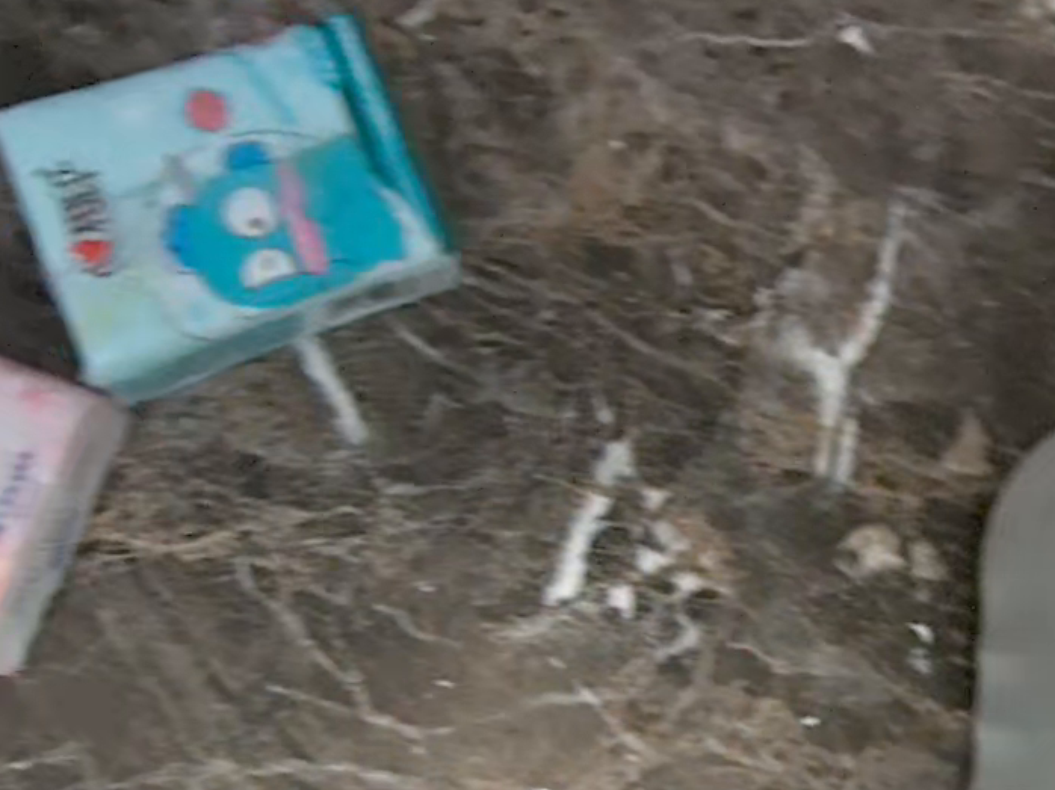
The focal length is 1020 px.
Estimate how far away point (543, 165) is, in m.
0.237
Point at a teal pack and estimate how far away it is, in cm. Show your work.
Location: (225, 207)
Opposite edges: (43, 267), (400, 133)
Size in pixels = √((400 - 43)² + (267 - 133)²) = 381 px
Physical size ≈ 6.9 cm
Depth = focal length · physical size / size in pixels = 1020 · 6.9 / 381 = 18.5 cm
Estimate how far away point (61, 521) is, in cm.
19.3
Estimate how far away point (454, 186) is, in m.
0.232
